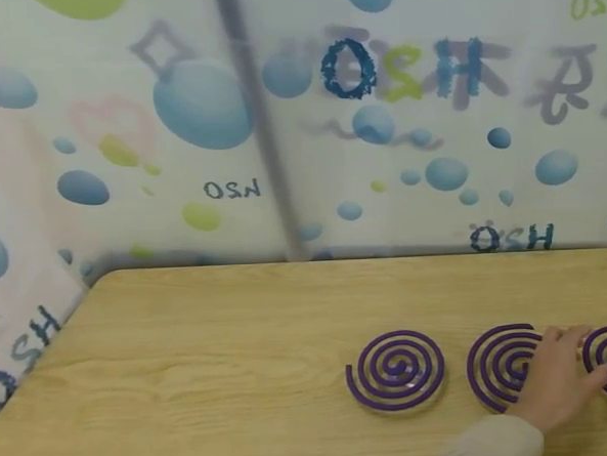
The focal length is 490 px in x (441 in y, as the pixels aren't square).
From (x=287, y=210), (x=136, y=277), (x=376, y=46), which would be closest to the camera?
(x=376, y=46)

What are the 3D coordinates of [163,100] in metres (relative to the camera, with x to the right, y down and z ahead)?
(-0.168, -0.175, 0.628)

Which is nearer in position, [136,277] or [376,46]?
[376,46]

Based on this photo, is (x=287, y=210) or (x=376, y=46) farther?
(x=287, y=210)

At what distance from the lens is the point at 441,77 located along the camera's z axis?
1.831 ft

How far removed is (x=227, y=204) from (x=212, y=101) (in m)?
0.180

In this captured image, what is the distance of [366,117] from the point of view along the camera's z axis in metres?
0.624

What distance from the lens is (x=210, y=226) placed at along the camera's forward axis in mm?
778

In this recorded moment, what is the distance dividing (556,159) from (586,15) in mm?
211

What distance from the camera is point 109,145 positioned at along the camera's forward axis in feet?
2.314

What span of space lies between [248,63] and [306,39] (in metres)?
0.075

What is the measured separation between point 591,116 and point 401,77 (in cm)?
25.1

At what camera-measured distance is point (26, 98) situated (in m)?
0.672

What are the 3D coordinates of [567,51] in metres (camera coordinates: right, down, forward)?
(0.305, -0.228, 0.499)

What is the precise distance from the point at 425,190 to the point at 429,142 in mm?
85

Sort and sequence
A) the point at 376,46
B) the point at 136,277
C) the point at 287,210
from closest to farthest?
the point at 376,46
the point at 287,210
the point at 136,277

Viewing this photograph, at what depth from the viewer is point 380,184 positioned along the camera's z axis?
27.28 inches

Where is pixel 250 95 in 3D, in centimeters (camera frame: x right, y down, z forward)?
(-6.4, -17.9, 59.9)

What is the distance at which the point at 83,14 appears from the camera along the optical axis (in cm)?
57.0

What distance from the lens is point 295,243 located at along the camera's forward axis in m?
0.774

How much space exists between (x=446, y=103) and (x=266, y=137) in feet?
0.778

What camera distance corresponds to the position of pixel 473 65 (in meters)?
0.541
